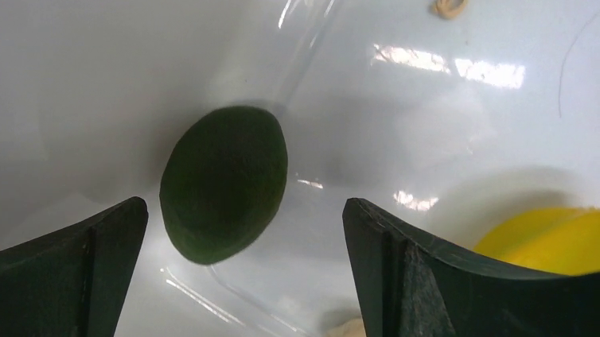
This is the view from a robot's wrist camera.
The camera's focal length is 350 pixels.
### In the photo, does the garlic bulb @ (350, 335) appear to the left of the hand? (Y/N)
N

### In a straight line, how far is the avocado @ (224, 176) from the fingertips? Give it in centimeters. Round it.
2 cm

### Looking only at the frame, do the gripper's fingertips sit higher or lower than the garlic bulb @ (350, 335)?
higher

